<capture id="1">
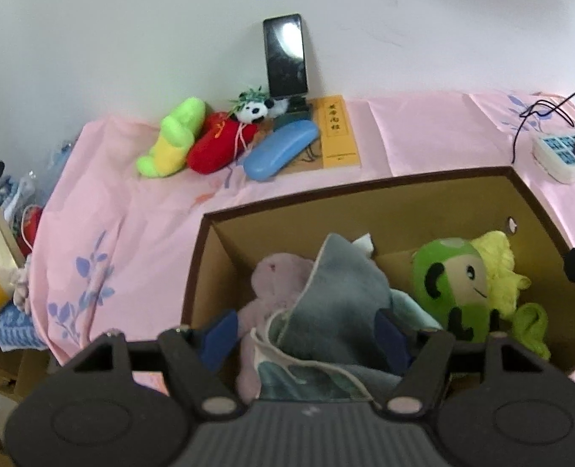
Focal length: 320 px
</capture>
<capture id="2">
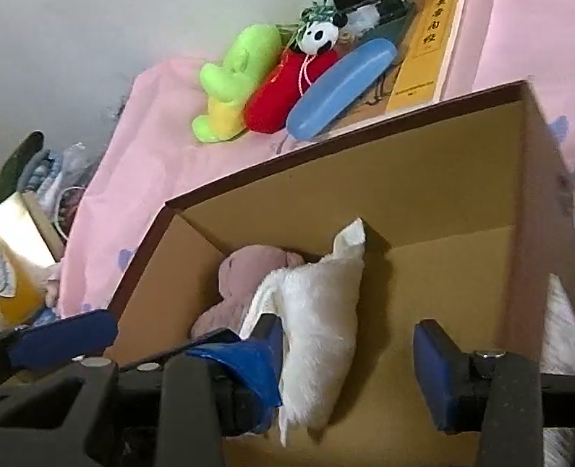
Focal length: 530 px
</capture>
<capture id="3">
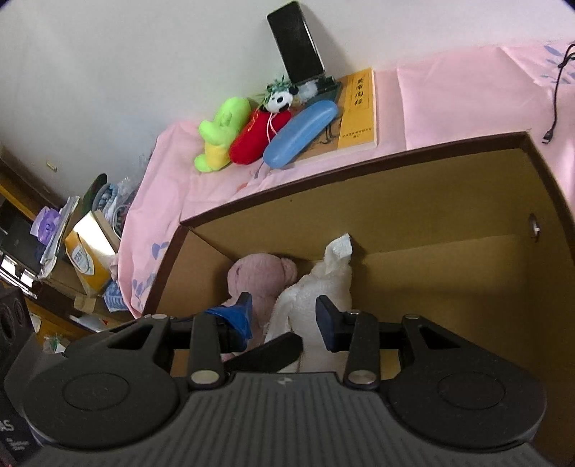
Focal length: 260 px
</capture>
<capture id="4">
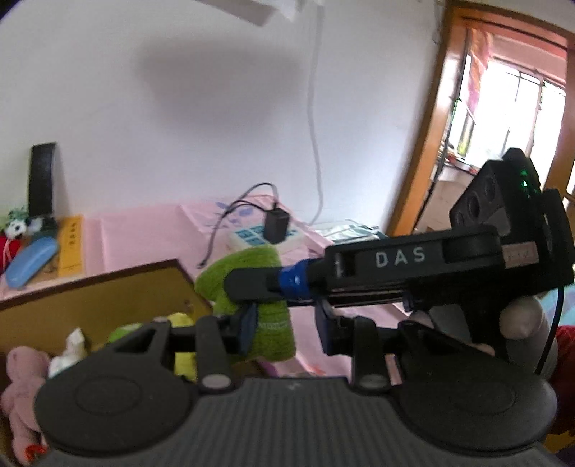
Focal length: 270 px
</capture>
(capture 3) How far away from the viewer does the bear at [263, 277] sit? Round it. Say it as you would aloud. Ten inches.
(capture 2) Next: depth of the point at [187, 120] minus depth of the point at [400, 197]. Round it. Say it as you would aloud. Nineteen inches.
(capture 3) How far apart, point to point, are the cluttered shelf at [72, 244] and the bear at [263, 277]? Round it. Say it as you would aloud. Twenty-nine inches.
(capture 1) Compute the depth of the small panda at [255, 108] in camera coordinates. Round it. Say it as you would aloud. Twenty-one inches.
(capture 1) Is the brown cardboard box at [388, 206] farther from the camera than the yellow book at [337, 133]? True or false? False.
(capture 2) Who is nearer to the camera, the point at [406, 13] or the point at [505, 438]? The point at [505, 438].
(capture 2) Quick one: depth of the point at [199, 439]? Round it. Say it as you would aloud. Three inches.
